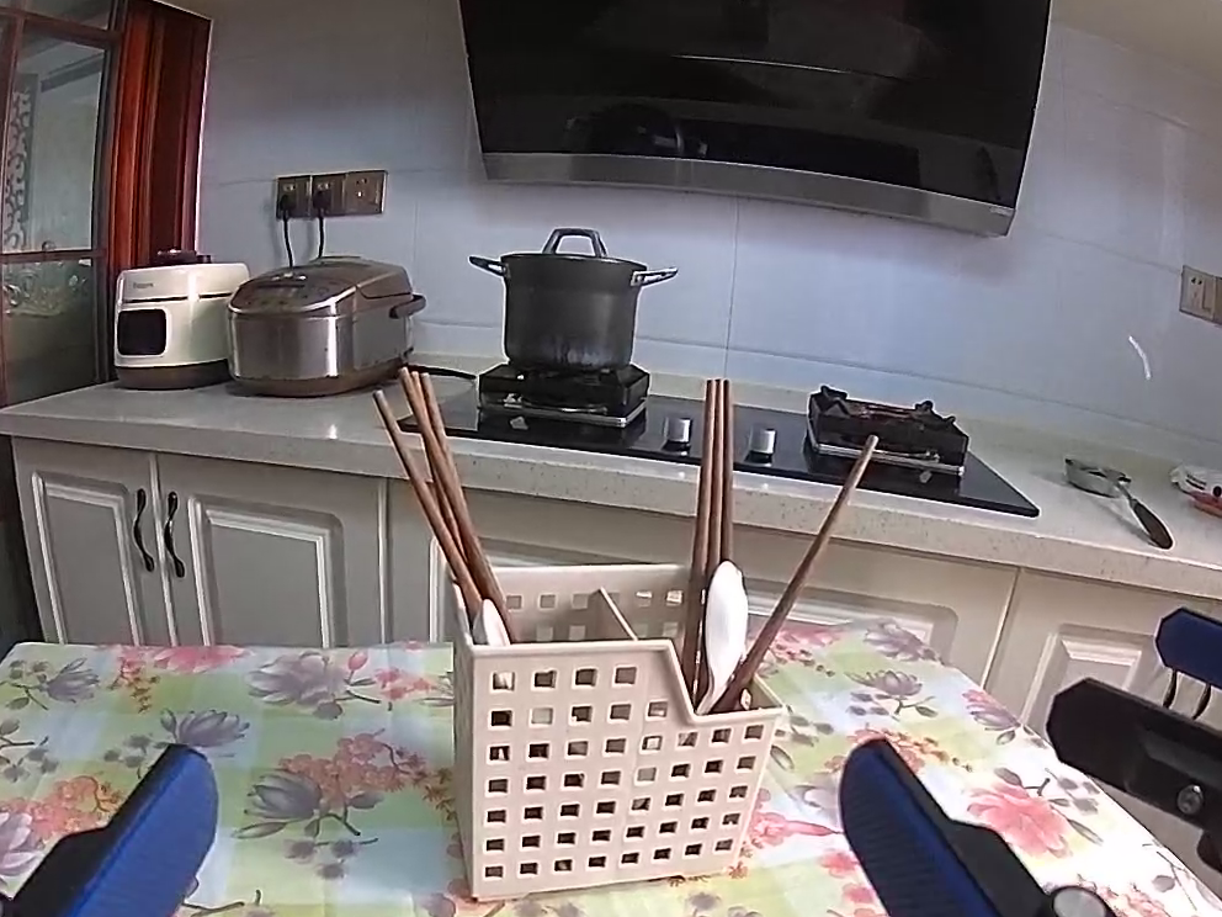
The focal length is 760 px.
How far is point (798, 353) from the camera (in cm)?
125.1
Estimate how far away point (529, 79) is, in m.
1.061
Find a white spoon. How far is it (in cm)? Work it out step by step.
Position in the image: (727, 614)
Edges: (722, 688), (727, 561)
Size in pixels = √((727 − 722)² + (688 − 561)²) = 127 px
True size ≈ 6.2 cm
Depth = focal length × true size ÷ size in pixels = 760 × 6.2 ÷ 127 = 37.1 cm
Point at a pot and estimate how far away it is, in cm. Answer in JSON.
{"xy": [569, 308], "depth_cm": 98.9}
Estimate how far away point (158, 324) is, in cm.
117.1
